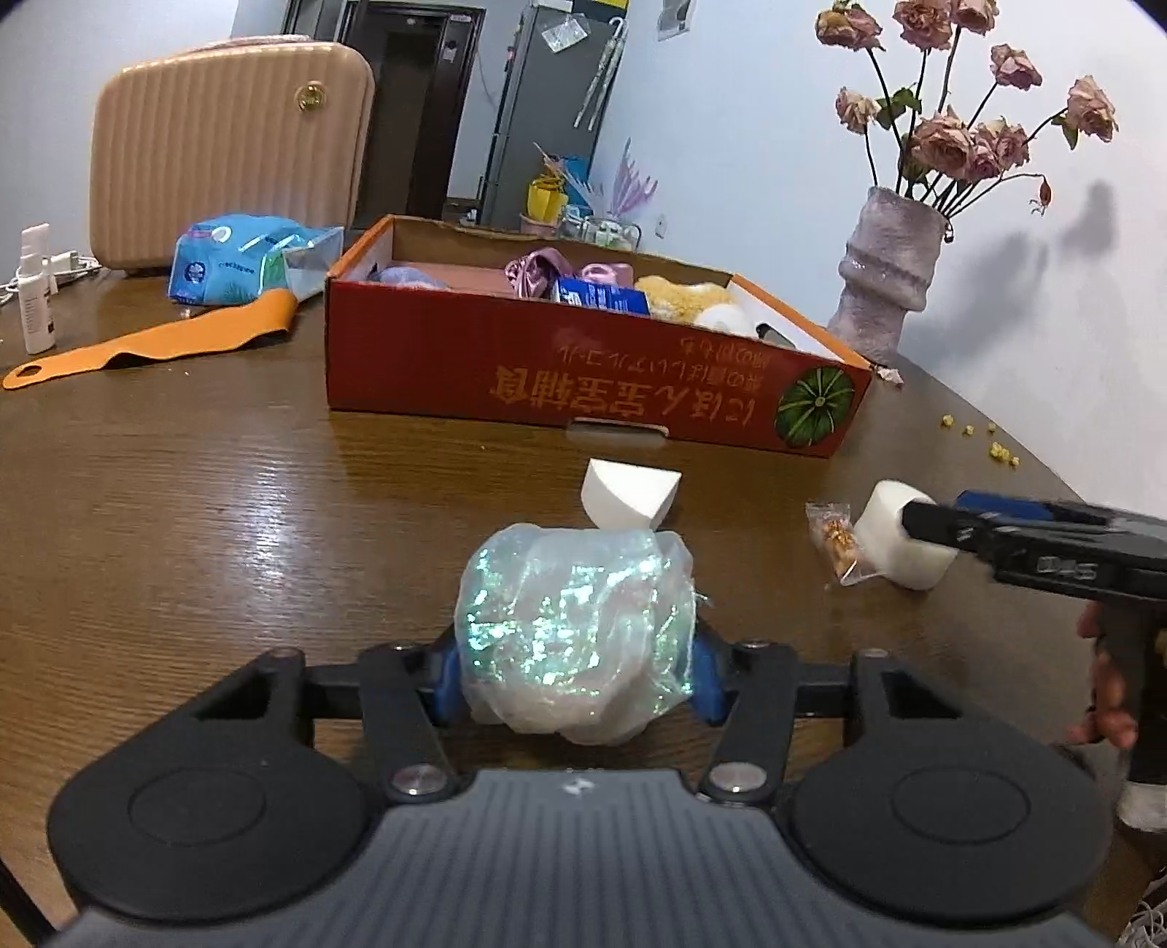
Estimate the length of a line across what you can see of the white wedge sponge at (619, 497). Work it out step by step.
Real size: about 3.9 cm
Edges: (580, 491), (671, 505)
Size in pixels = sqrt((671 - 580)^2 + (505 - 491)^2) = 92 px
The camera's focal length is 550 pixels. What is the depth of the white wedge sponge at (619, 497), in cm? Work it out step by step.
Distance from the camera = focal length * real size / size in pixels = 550 * 3.9 / 92 = 23.3 cm
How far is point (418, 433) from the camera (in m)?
0.259
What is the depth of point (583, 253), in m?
0.442
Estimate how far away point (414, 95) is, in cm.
343.0
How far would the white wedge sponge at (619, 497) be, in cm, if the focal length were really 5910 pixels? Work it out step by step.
Distance from the camera = focal length * real size / size in pixels = 5910 * 3.9 / 92 = 250.5 cm
